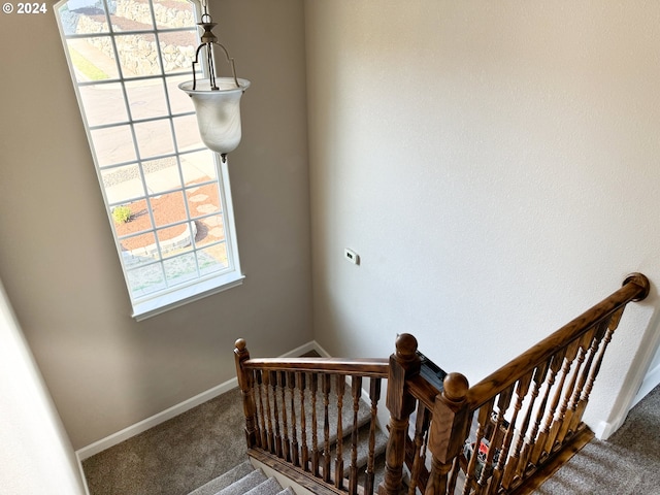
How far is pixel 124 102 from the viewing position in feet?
10.6

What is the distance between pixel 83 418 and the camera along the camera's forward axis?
3.84 meters

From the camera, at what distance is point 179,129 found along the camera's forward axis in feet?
11.7

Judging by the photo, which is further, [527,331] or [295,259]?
[295,259]

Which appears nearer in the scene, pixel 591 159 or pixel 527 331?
pixel 591 159

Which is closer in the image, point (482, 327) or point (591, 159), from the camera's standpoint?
point (591, 159)

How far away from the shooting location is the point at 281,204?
4156 mm

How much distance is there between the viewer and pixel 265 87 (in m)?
3.64

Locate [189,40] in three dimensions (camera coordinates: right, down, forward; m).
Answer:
(-1.00, -1.47, 3.37)

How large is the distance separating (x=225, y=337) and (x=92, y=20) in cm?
271

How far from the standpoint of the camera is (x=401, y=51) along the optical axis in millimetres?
2861

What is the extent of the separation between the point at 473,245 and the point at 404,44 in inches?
49.9

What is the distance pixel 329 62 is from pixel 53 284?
2.54 metres

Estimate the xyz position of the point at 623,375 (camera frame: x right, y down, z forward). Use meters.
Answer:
(1.36, 0.60, 2.19)

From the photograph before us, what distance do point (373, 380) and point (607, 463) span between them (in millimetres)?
1317

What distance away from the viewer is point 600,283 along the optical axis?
2.19 meters

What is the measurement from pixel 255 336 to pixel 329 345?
2.54ft

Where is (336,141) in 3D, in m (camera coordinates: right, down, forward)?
(0.05, -0.83, 3.72)

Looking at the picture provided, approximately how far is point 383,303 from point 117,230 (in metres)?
2.11

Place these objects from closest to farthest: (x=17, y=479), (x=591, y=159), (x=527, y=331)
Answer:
(x=17, y=479) → (x=591, y=159) → (x=527, y=331)

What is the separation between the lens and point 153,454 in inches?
158

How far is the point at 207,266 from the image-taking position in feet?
13.6

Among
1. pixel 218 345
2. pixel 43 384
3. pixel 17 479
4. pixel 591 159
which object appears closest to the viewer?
pixel 17 479
